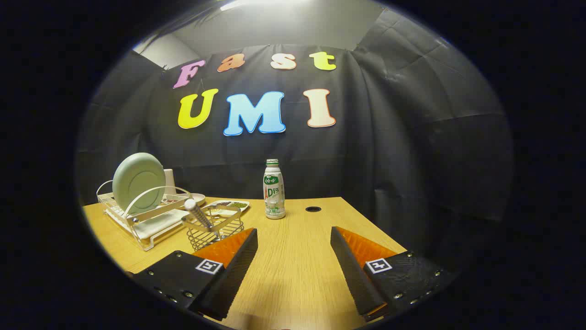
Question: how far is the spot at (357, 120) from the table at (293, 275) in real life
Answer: around 88.9 cm

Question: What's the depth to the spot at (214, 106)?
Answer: around 78.8 cm

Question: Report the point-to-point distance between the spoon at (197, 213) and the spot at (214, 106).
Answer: around 88.8 cm

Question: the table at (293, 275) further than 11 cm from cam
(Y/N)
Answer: Y

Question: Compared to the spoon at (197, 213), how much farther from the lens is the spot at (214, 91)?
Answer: around 65.2 cm

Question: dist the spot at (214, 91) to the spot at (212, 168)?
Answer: around 59.6 cm

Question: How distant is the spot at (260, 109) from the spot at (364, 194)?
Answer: around 80.1 cm

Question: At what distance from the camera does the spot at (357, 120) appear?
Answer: around 80.1 cm

